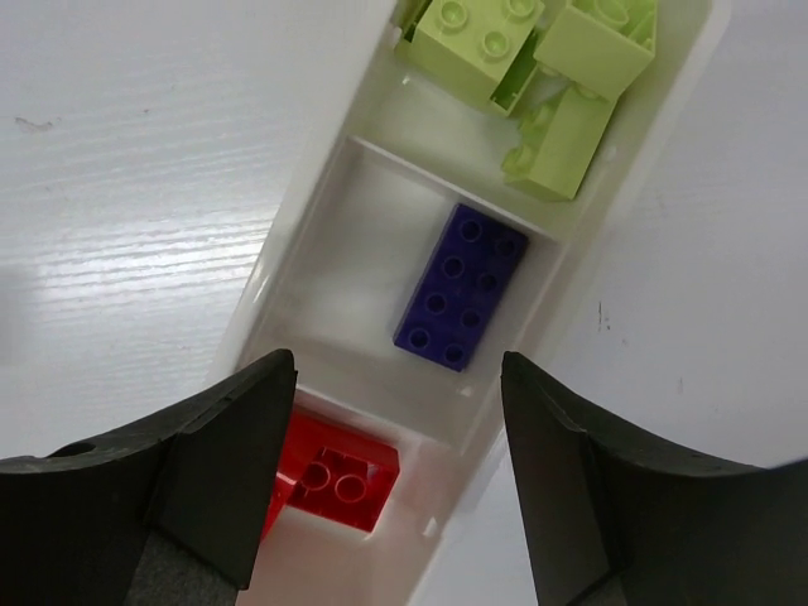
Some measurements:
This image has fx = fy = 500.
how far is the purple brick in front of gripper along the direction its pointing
6.3 cm

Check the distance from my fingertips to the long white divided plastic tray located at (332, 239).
7.6 cm

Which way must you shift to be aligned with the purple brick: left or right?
right

